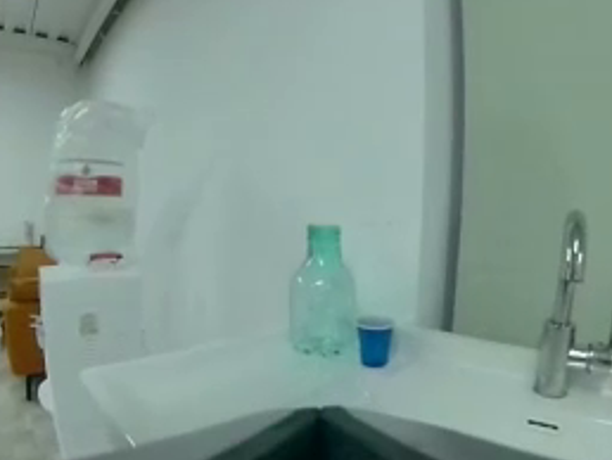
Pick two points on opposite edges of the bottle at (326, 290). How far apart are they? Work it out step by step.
Actual span ≈ 11.8 cm
Opposite edges: (290, 290), (354, 290)
Apparent span = 354 − 290 = 64 px
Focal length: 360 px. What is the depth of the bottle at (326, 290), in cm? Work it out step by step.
Depth = focal length × actual span / apparent span = 360 × 11.8 / 64 = 66.4 cm
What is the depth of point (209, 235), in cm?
122.1
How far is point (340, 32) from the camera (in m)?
0.80
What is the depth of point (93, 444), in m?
0.89
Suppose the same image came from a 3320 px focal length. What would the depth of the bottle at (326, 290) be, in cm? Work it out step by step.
Depth = focal length × actual span / apparent span = 3320 × 11.8 / 64 = 612.1 cm
